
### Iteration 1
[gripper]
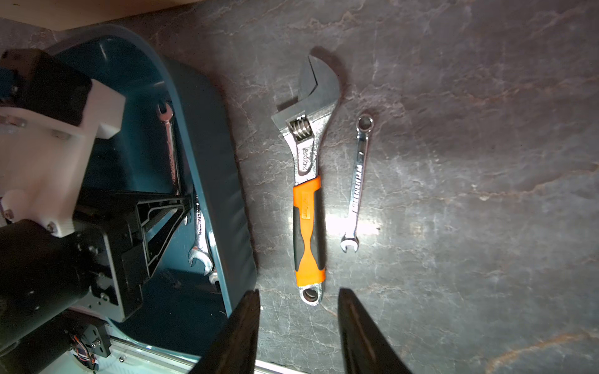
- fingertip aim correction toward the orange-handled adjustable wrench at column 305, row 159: right 0.3 in and up 1.2 in

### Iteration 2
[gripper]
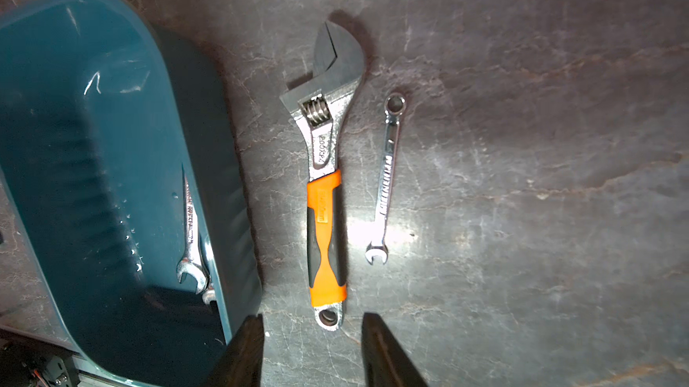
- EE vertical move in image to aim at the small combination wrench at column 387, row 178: up
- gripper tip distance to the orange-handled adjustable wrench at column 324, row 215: 3.5 in

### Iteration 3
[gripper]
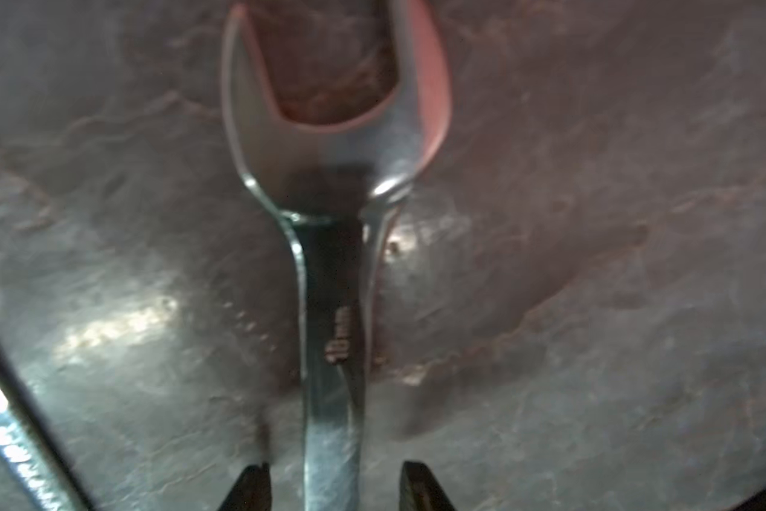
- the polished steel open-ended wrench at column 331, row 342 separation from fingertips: 1.4 in
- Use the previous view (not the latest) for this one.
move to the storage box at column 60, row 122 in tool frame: left 7.9 in, up 1.3 in and forward 5.7 in
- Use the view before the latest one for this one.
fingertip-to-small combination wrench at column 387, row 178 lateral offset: right 2.0 in
